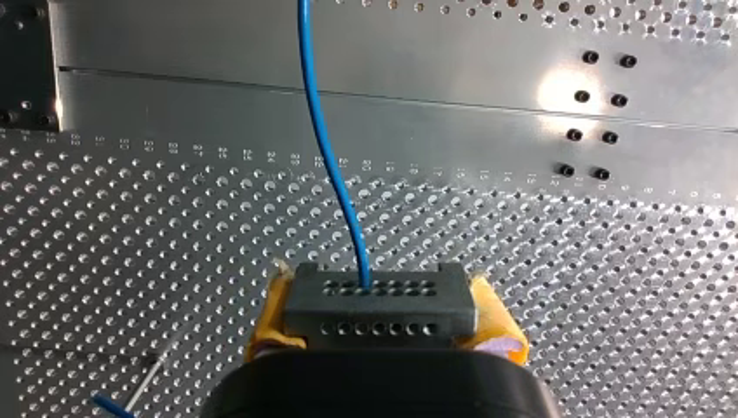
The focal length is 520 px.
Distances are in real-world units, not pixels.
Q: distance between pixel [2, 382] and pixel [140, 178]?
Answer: 25.5 cm.
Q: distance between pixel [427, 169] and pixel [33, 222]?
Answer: 34.0 cm.
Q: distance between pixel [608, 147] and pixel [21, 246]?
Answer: 50.8 cm.
